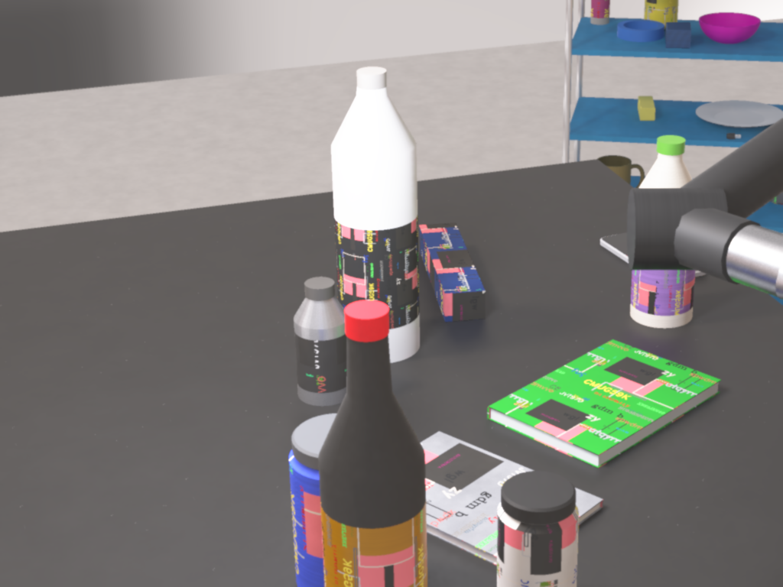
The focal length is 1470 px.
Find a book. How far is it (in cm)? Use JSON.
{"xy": [604, 402], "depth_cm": 145.5}
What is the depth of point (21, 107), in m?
5.467
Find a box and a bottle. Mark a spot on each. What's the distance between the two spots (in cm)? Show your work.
Box: pixel (452, 273), depth ≈ 169.8 cm
Bottle: pixel (320, 345), depth ≈ 146.4 cm
Gap in the image plane ≈ 16.0 cm
Depth gap = 169.8 - 146.4 = 23.4 cm
Distance = √(gap in the image plane² + depth gap²) = √(16.0² + 23.4²) = 28.3 cm
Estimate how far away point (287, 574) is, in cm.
123.0
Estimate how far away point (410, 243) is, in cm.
153.6
